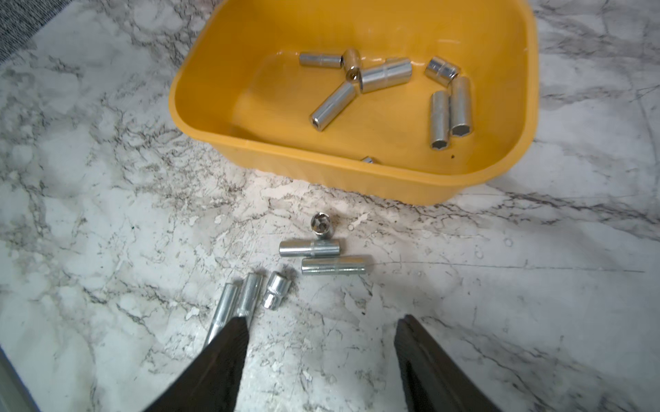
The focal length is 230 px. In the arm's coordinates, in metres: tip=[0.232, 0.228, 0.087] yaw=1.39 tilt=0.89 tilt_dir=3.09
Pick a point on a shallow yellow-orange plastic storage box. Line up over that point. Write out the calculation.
Shallow yellow-orange plastic storage box: at (246, 98)
Spot straight below the gripper: (339, 324)
Offset right in the picture ≈ -0.095 m
Offset up in the picture ≈ 0.200 m
Picture right, in the arm's axes = (cos(yaw), sin(yaw)) = (cos(1.39), sin(1.39)) = (0.180, 0.984)
Picture up, in the arm's axes = (-sin(yaw), cos(yaw)) = (-0.984, 0.180)
Move = offset right × picture right + offset up × picture up = -0.095 × (0.180, 0.984) + 0.200 × (-0.984, 0.180) = (-0.214, -0.057) m
Target = tip + move = (0.232, 0.228) + (-0.214, -0.057) = (0.018, 0.171) m
Distance to move = √((-0.214)² + (-0.057)²) = 0.221 m
Lined up already (within 0.02 m)? 0.221 ≥ 0.02, so no
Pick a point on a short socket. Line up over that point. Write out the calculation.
Short socket: at (441, 70)
Spot straight below the gripper: (339, 324)
Offset right in the picture ≈ 0.098 m
Offset up in the picture ≈ 0.194 m
Picture right, in the arm's axes = (cos(yaw), sin(yaw)) = (cos(1.39), sin(1.39)) = (0.180, 0.984)
Picture up, in the arm's axes = (-sin(yaw), cos(yaw)) = (-0.984, 0.180)
Move = offset right × picture right + offset up × picture up = 0.098 × (0.180, 0.984) + 0.194 × (-0.984, 0.180) = (-0.173, 0.131) m
Target = tip + move = (0.232, 0.228) + (-0.173, 0.131) = (0.059, 0.359) m
Distance to move = √((-0.173)² + 0.131²) = 0.217 m
Lined up already (within 0.02 m)? 0.217 ≥ 0.02, so no
